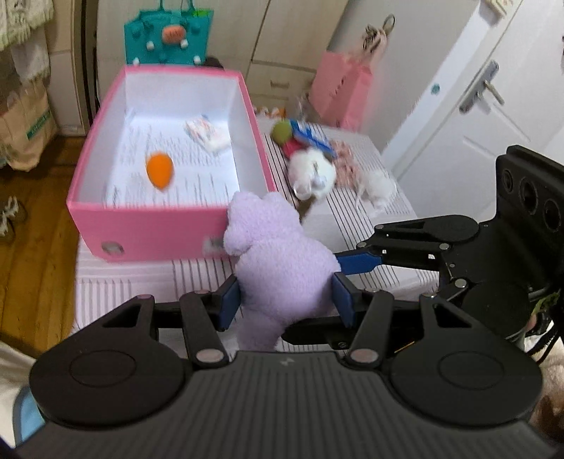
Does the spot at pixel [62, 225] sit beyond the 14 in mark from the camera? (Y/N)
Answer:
Y
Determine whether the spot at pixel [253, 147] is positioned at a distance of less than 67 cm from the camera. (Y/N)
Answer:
Y
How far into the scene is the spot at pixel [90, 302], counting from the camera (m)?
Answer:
0.222 m from the camera.
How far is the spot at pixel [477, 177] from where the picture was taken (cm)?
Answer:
Estimated at 97.5 cm.
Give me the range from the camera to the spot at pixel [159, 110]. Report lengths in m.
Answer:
The spot at pixel [159, 110] sits about 0.400 m away.
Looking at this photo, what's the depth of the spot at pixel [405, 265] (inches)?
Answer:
Estimated at 7.0 in.
